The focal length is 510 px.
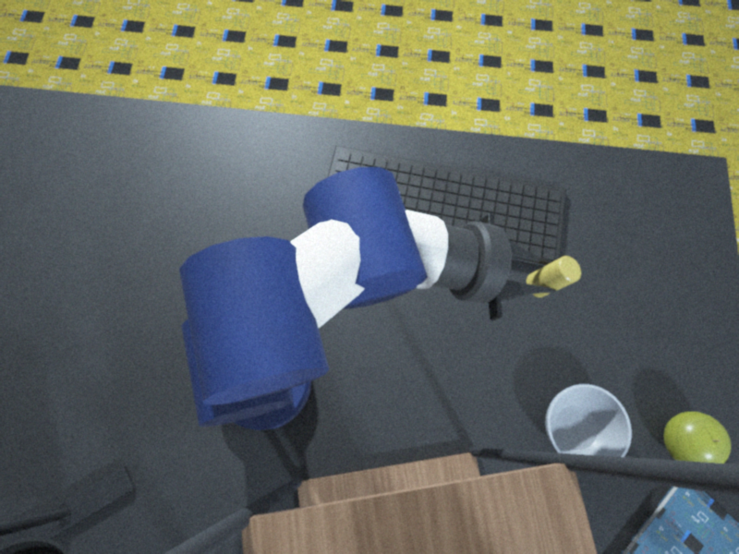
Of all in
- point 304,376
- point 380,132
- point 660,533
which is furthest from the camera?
point 380,132

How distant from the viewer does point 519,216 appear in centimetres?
75.4

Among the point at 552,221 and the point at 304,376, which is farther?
the point at 552,221

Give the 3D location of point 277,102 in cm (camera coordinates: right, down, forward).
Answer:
(-34.4, -65.4, 190.1)

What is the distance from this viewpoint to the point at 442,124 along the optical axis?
1884 mm

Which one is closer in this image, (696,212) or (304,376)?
(304,376)

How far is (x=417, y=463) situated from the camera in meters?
0.645

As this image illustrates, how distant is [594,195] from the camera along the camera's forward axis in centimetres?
78.2

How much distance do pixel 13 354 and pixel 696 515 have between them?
3.001 feet

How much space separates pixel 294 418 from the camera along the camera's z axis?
674 millimetres

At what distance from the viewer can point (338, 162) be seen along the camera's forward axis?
0.773 metres

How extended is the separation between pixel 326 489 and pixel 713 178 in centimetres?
74.2

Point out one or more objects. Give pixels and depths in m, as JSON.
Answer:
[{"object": "cylinder", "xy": [555, 274], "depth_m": 0.540}, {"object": "bowl", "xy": [587, 422], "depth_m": 0.674}]

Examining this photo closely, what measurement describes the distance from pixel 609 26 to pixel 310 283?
2174 millimetres

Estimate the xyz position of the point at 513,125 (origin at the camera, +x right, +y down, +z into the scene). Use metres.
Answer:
(0.533, -0.564, 1.888)

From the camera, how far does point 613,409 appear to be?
0.654m

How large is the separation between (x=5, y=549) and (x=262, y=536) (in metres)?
0.291

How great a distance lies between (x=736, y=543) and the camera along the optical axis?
2.046 ft
